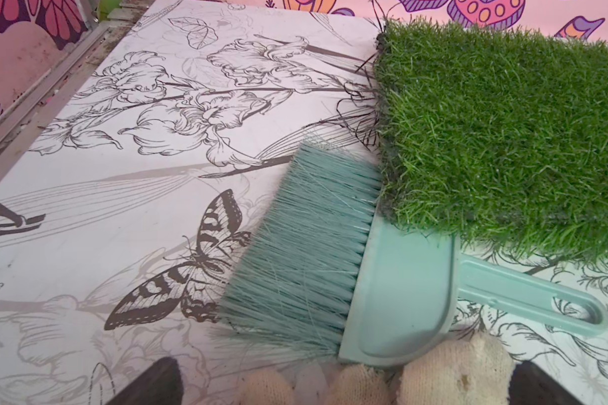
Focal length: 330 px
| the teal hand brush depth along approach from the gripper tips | 72 millimetres. |
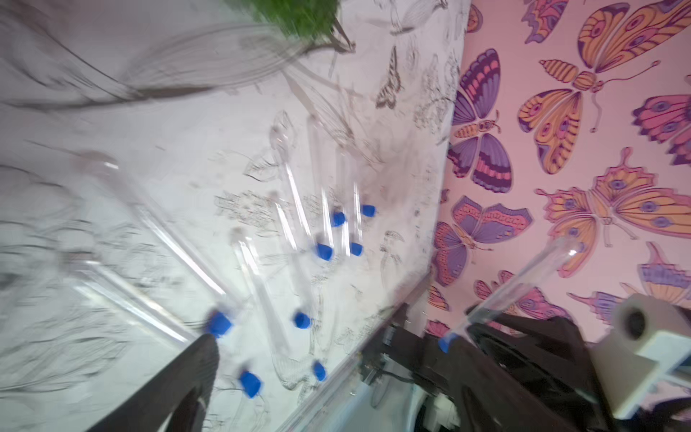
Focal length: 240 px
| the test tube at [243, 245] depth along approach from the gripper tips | 114 millimetres. |
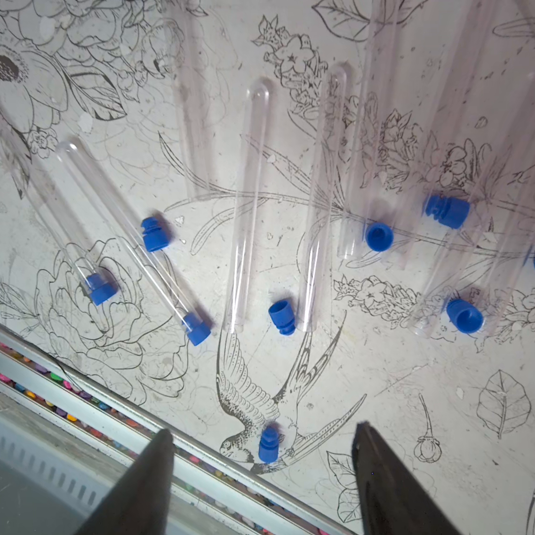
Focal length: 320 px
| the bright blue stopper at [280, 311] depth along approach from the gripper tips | 114 millimetres. |
